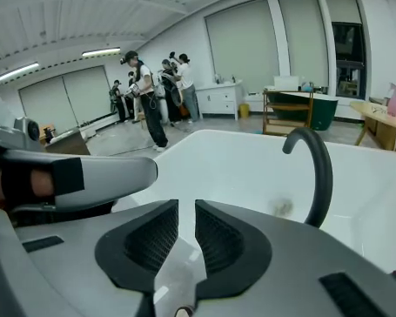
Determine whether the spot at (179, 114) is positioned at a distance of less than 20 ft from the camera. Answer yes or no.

yes

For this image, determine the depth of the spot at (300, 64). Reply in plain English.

Approximately 5.8 ft.

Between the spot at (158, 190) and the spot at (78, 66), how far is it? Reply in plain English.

Best guess: 17.2 ft.

